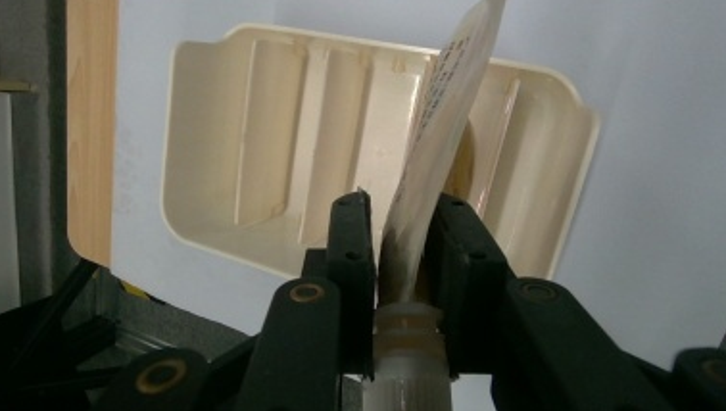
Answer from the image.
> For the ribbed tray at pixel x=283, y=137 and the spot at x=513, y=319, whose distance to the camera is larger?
the ribbed tray at pixel x=283, y=137
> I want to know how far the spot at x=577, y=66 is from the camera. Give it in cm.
26.0 centimetres
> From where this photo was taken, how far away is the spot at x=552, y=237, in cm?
22.2 centimetres
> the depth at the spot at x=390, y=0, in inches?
11.2 inches
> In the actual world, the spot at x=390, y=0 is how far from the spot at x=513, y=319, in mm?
266 millimetres
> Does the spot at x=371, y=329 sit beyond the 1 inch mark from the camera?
yep
